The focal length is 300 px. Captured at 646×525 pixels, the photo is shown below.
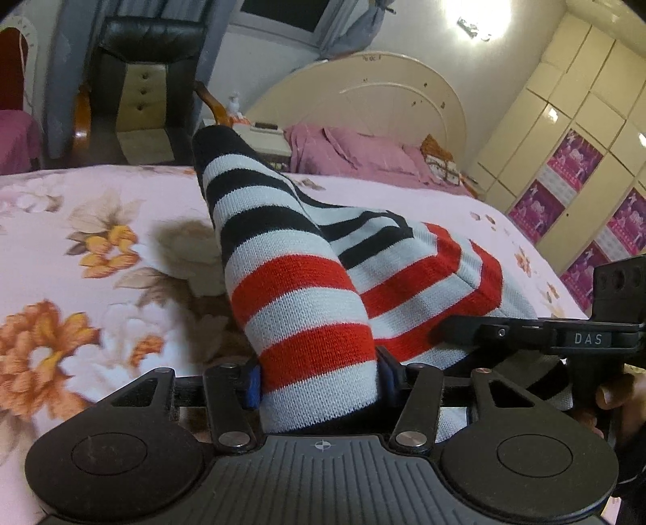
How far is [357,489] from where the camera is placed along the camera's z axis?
1.94 inches

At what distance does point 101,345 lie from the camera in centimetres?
16.4

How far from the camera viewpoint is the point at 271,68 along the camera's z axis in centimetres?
126.7

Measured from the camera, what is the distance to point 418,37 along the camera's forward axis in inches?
52.37

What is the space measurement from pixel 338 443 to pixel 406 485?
0.02 m

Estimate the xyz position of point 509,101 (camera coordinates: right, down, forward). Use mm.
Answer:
(1722, -1658, 2062)

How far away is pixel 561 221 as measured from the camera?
1970 millimetres

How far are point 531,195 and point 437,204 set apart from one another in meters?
2.31

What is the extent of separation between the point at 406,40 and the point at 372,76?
0.34m

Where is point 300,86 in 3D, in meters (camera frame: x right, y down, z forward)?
(-0.124, -1.012, 1.350)

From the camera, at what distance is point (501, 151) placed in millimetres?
2323

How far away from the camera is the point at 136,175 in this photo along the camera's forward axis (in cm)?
27.4

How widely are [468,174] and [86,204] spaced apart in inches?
120.60

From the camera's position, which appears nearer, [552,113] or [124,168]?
[124,168]

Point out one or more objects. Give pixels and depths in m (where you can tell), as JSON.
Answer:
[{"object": "black chair", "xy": [149, 80], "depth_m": 0.810}, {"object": "striped garment", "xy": [307, 282]}, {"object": "cream headboard", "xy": [363, 97], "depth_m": 1.548}, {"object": "pink floral bedspread", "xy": [81, 242], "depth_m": 0.197}]

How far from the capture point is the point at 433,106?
70.51 inches

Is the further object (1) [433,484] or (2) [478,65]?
(2) [478,65]

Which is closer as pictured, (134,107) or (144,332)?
(144,332)
